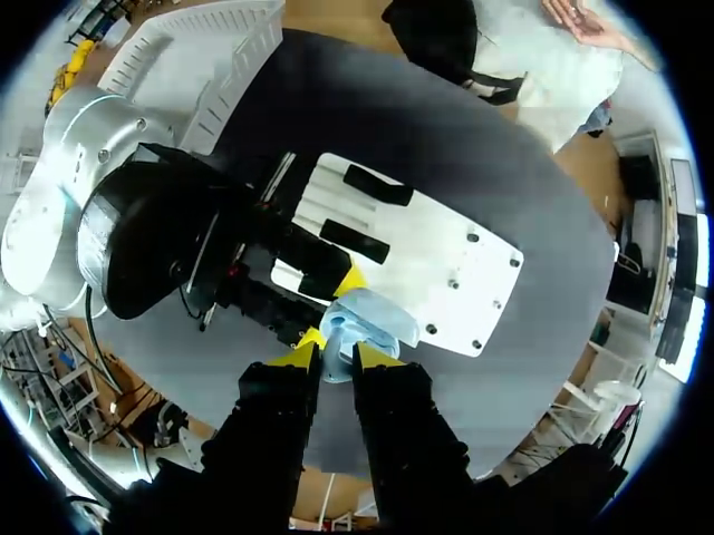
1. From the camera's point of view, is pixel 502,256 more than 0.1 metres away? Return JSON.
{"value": true}
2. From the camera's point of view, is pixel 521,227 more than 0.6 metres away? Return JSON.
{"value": false}
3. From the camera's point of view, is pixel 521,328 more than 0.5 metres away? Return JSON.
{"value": false}
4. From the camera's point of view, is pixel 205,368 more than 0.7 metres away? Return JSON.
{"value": false}
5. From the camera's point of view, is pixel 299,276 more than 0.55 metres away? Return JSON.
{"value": false}
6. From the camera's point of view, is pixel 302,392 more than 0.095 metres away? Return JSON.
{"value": false}
